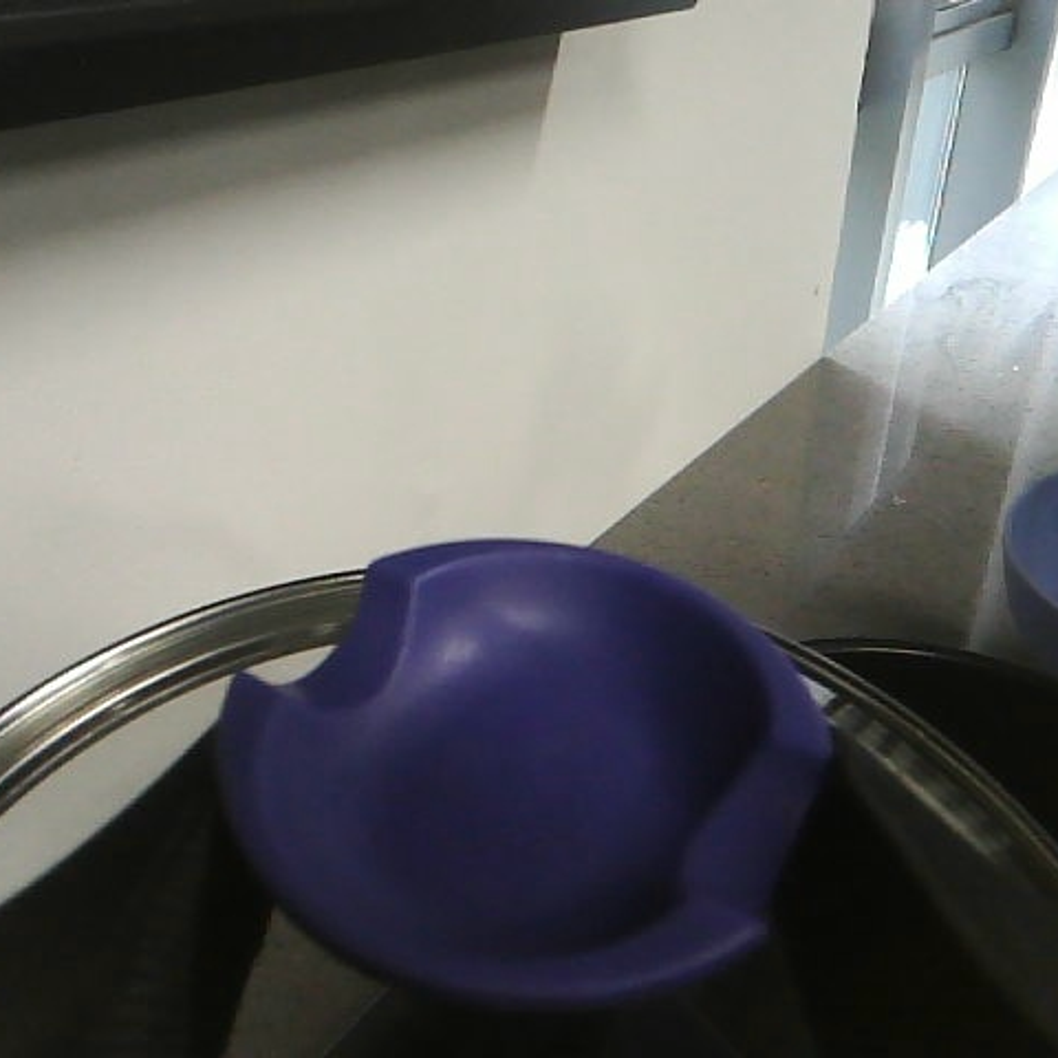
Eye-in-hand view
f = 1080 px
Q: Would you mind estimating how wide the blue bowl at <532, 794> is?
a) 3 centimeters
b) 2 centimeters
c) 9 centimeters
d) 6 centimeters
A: d
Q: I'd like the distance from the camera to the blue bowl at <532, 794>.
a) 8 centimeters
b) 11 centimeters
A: b
